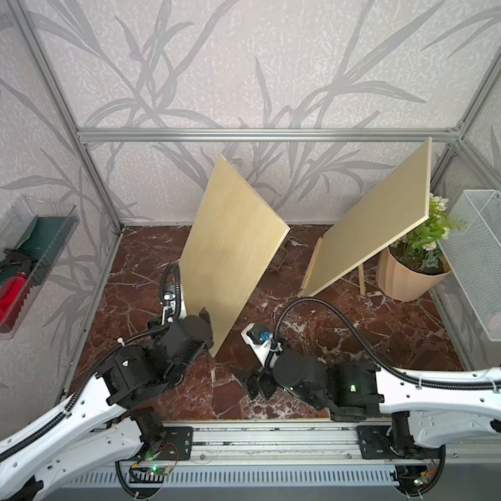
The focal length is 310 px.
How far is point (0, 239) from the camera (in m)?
0.691
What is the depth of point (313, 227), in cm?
122.3
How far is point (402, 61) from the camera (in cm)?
82.6
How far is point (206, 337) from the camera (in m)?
0.516
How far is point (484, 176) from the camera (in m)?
0.863
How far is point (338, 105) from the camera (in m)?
0.917
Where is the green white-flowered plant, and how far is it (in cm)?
(421, 249), 94.2 cm
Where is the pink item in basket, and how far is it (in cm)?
(495, 323), 73.1 cm
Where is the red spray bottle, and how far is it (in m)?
(3, 312), 0.571 m
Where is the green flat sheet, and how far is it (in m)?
(44, 237), 0.776 m
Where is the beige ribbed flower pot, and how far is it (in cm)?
(397, 280), 92.4 cm
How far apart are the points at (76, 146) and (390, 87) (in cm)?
95.9
